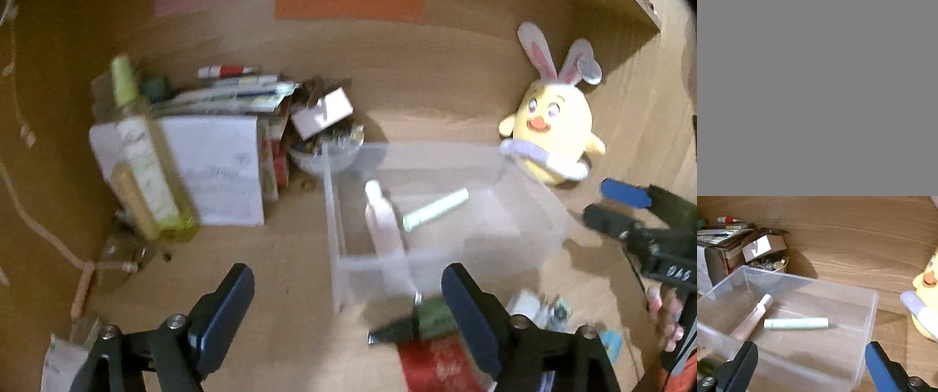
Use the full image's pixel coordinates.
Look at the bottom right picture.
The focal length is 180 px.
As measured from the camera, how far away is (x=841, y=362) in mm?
253

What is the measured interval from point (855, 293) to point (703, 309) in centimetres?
24.5

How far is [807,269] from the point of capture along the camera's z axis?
1.434 ft

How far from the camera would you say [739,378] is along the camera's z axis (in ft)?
0.253

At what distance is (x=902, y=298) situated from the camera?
0.955 feet

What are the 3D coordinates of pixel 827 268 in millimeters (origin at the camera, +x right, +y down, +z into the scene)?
(22, -58, 420)

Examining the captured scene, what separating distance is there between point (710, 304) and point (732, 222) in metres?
0.247

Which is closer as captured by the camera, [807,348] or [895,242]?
[807,348]

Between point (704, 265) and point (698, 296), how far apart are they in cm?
11.6

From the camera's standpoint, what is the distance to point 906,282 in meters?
0.372

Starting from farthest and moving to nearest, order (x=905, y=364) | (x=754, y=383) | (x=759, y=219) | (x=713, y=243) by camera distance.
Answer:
(x=759, y=219) > (x=713, y=243) > (x=905, y=364) > (x=754, y=383)

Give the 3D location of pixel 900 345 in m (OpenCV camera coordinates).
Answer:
(0.138, 0.085, 0.273)

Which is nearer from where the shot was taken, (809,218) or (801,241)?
(809,218)

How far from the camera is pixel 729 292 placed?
1.009 feet

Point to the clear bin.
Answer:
(861, 336)

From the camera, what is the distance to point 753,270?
0.330 metres

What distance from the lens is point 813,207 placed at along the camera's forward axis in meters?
0.351

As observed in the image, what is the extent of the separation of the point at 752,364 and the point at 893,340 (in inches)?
10.00
